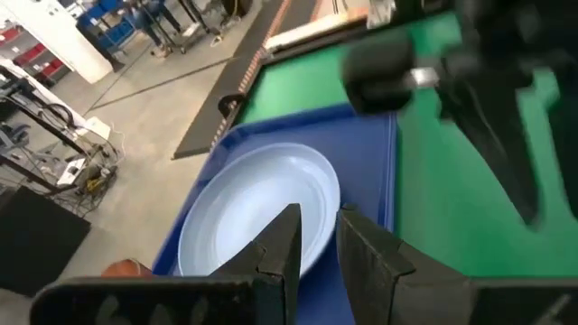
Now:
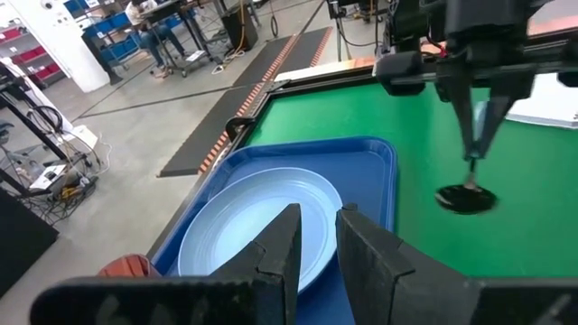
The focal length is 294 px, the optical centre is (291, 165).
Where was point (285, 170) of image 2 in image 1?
[279, 147]
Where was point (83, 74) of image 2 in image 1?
[86, 65]
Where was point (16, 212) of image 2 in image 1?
[49, 209]
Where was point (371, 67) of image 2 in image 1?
[367, 17]
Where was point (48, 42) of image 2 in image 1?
[45, 38]
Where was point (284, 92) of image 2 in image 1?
[276, 60]
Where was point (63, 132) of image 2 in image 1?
[76, 127]
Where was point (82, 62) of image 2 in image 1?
[82, 53]
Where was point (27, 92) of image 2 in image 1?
[34, 92]
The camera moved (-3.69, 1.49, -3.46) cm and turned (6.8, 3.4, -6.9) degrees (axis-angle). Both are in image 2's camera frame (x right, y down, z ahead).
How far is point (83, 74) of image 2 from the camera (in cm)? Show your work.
Match in image 1: (86, 65)
Lens distortion: small
Without the rotation = (86, 65) rotated by (-6.8, -3.4, 6.9) degrees = (79, 74)
Parallax in x = 79 - 83 = -4 px, too small to triangulate
Estimated depth ≈ 481.0 cm
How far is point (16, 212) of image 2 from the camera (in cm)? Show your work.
Match in image 1: (49, 209)
Lens distortion: small
Without the rotation = (49, 209) rotated by (-6.8, -3.4, 6.9) degrees = (7, 216)
Parallax in x = 7 - 16 = -9 px, too small to triangulate
Estimated depth ≈ 211.9 cm
